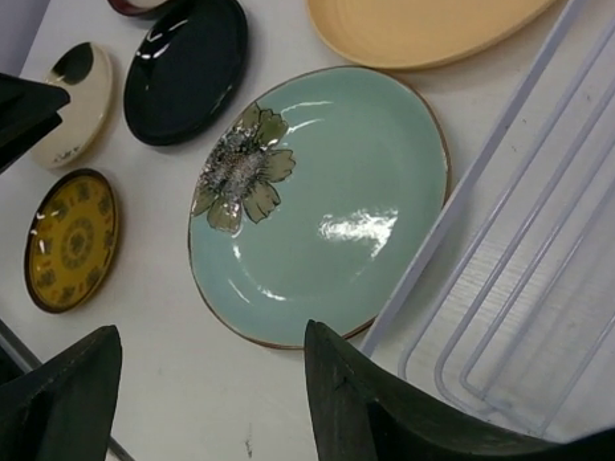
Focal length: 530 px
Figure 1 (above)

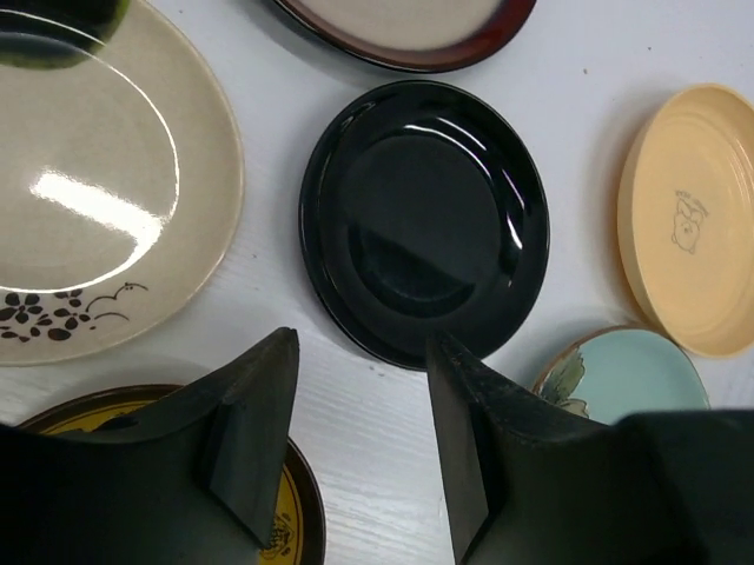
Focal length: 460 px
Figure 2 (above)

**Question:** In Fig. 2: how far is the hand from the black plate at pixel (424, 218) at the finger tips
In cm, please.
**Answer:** The straight-line distance between the gripper tips and the black plate at pixel (424, 218) is 11.6 cm.

